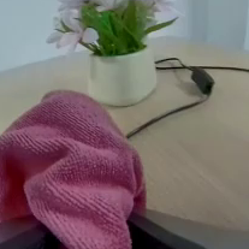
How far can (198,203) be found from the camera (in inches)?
5.67

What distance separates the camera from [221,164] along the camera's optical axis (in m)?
0.18

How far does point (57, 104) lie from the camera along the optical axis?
0.09 metres

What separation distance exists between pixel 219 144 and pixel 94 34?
202 mm

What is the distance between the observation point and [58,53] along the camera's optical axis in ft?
2.26

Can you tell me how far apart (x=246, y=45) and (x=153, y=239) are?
3.686 ft

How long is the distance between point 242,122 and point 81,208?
247 mm

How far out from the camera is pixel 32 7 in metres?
0.55

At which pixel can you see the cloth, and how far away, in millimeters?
[66, 176], 73 millimeters

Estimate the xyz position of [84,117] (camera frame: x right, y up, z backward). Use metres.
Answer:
(-0.020, 0.004, -0.088)

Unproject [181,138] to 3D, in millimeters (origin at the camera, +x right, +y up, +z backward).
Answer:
(67, -17, -214)

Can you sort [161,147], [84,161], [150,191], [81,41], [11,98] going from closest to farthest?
[84,161] < [150,191] < [161,147] < [81,41] < [11,98]

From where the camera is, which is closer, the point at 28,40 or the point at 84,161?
the point at 84,161

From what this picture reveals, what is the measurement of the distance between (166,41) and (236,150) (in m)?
0.65

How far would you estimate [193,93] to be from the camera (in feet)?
1.02

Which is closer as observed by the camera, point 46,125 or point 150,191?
point 46,125

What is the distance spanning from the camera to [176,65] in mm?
434

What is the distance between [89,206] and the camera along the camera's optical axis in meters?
0.07
